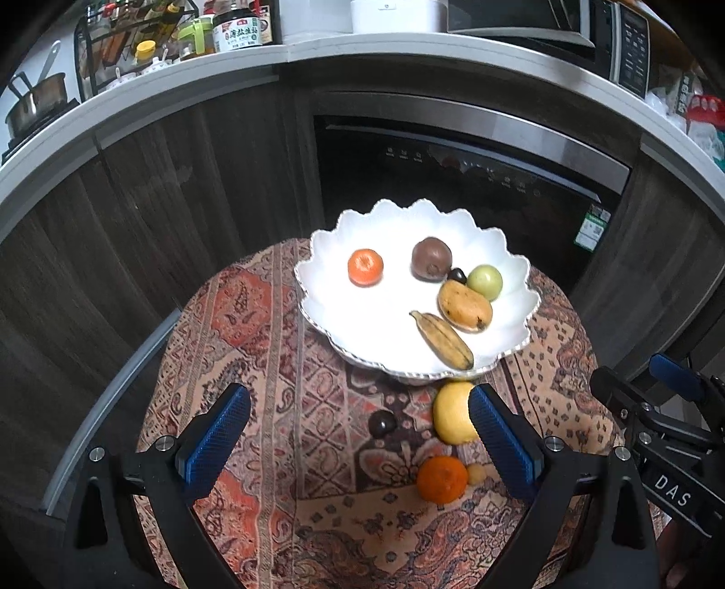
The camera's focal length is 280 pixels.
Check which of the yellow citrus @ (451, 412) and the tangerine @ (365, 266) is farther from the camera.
The tangerine is further away.
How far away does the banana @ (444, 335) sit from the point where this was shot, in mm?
Close to 280mm.
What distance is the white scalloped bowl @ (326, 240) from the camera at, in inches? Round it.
14in from the camera.
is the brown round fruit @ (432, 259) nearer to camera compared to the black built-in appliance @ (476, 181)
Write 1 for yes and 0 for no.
1
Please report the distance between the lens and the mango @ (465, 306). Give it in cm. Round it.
Roughly 30cm.
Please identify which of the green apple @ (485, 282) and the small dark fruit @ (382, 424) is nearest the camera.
Pretty sure it's the small dark fruit.
